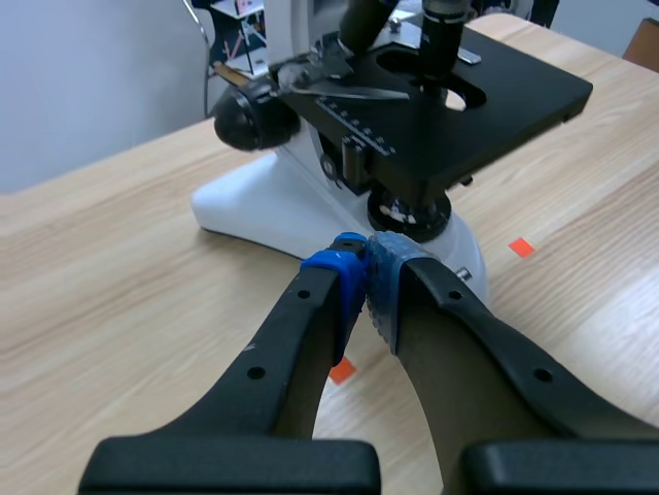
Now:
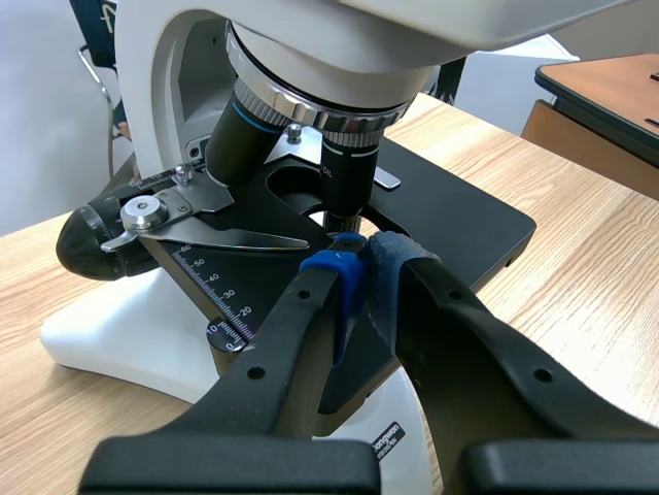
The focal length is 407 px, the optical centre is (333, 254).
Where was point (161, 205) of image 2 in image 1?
[304, 70]
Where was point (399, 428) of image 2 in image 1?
[467, 272]
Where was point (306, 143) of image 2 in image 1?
[404, 34]
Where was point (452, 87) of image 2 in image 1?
[547, 15]
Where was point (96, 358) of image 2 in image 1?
[232, 220]
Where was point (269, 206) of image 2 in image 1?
[379, 75]
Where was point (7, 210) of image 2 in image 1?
[124, 144]
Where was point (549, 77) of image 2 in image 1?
out of view
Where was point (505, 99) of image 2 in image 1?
[609, 24]
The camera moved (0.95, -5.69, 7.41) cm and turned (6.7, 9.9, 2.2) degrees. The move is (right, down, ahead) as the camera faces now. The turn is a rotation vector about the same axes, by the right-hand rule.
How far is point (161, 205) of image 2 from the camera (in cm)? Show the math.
Same point in image 1: (304, 70)
Lens distortion: small
With the camera's turn undone = (304, 70) rotated by (-6.7, -9.9, -2.2) degrees = (228, 123)
Disparity in y = 123 - 205 = -82 px
Pixels from centre = 123 - 254 = -131 px
Depth = (focal length × move down - pixels from centre × move ahead) / disparity = (407 × (-5.69) - (-131) × 7.41) / (-82) = (-2315.83 - (-970.71)) / (-82) = -1345.12 / (-82) = 16.4 cm
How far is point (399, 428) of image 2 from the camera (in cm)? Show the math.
Same point in image 1: (467, 272)
Lens distortion: small
With the camera's turn undone = (467, 272) rotated by (-6.7, -9.9, -2.2) degrees = (395, 315)
Disparity in y = 315 - 428 = -113 px
Pixels from centre = 315 - 254 = 61 px
Depth = (focal length × move down - pixels from centre × move ahead) / disparity = (407 × (-5.69) - 61 × 7.41) / (-113) = (-2315.83 - 452.01) / (-113) = -2767.84 / (-113) = 24.5 cm
